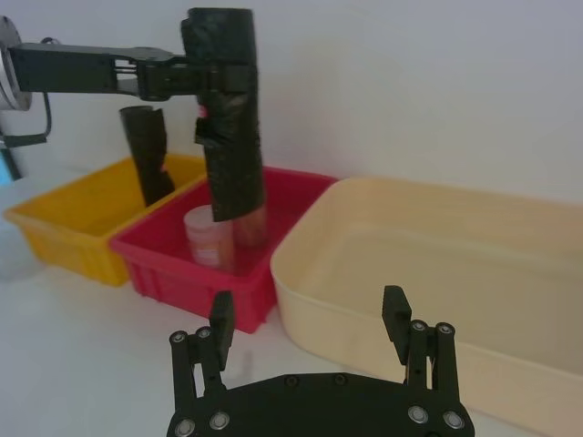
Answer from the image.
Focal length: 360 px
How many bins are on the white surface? There are three bins.
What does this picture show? A black robot gripper is in front of a yellow bin, a red bin and a cream-coloured bin on a white surface, with another robot arm reaching over the red one.
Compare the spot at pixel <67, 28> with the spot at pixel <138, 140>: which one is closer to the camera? spot at pixel <138, 140>
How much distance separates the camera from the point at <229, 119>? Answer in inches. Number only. 12.0
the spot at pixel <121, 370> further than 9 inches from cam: yes
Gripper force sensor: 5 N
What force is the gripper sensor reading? 5 N
